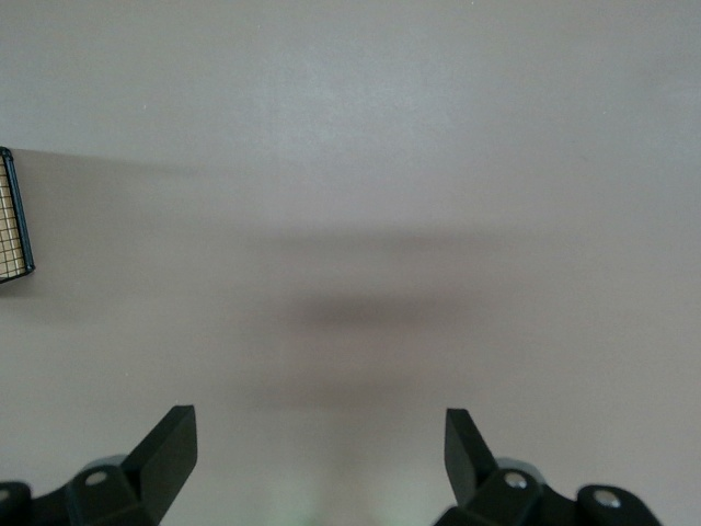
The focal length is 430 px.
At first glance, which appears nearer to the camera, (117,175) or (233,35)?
(233,35)

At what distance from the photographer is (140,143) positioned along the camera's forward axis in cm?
51.0

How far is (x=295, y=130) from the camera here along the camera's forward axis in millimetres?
504

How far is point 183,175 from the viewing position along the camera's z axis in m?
0.518

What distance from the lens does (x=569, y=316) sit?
1.805ft

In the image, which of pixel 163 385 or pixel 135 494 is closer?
pixel 135 494

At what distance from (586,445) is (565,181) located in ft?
1.220

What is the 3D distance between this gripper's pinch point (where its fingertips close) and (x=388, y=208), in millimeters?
385

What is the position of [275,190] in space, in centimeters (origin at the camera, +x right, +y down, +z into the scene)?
(-9.5, -9.1, 52.0)

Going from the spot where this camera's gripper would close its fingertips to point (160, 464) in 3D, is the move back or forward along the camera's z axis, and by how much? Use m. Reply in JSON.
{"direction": "back", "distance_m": 0.041}

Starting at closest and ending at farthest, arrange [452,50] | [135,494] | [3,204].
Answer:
[135,494] → [452,50] → [3,204]

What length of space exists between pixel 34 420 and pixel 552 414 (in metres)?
0.730

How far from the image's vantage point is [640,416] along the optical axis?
0.581 metres

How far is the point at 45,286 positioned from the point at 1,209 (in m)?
0.107

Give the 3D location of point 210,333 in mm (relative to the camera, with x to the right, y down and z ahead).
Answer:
(-190, 92, 564)

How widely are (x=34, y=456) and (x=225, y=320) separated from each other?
36.2cm

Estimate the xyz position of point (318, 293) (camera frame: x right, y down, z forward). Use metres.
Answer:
(-0.045, 0.037, 0.548)

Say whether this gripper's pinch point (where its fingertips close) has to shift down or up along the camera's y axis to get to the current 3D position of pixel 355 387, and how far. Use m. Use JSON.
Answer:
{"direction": "down", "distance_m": 0.107}

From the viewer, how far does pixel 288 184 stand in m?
0.518

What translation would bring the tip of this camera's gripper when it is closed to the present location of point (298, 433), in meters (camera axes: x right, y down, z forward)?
(-0.066, 0.177, 0.431)

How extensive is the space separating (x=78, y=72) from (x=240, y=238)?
0.877 feet

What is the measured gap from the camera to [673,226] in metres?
0.522

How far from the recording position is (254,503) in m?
0.623

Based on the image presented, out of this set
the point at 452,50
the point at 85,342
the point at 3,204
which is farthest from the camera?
the point at 85,342

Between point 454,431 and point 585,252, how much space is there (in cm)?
47.6

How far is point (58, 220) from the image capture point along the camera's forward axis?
53.4cm

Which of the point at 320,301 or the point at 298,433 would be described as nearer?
the point at 320,301
